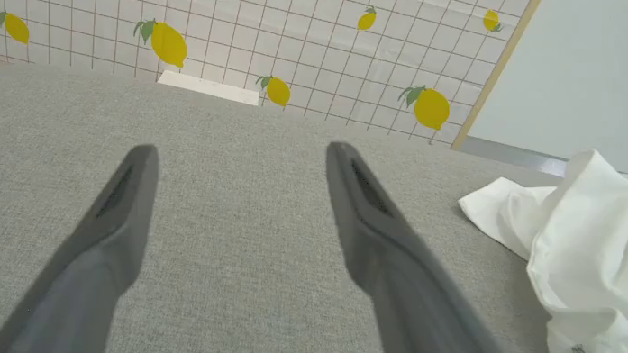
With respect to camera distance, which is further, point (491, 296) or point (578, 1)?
point (578, 1)

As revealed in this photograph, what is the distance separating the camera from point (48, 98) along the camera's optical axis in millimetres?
356

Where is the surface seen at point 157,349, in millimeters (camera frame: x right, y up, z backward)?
(-75, -84, -210)

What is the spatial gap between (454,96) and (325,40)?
308mm

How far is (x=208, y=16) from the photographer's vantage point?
2.813 feet

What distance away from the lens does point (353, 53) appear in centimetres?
93.3

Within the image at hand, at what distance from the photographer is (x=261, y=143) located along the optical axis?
1.262 ft

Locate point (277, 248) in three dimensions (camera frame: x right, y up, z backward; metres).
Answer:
(-0.024, -0.045, -0.286)

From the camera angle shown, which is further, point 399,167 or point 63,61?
point 63,61

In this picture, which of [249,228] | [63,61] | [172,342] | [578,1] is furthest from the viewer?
[578,1]

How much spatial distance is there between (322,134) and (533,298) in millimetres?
209

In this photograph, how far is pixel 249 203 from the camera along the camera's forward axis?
1.028 ft

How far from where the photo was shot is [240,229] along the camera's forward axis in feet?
0.953

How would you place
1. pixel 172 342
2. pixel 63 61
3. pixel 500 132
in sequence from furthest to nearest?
pixel 500 132 → pixel 63 61 → pixel 172 342

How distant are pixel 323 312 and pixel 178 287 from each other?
8.1 centimetres

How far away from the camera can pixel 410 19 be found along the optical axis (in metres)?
0.899

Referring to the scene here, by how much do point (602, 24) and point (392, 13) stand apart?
58.9cm

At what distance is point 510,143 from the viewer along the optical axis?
1331 millimetres

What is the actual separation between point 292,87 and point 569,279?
742 millimetres

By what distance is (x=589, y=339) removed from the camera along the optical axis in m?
0.261

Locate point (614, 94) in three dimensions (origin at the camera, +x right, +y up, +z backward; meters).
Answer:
(0.762, 0.217, -1.263)

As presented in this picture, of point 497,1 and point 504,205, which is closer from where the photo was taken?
point 504,205
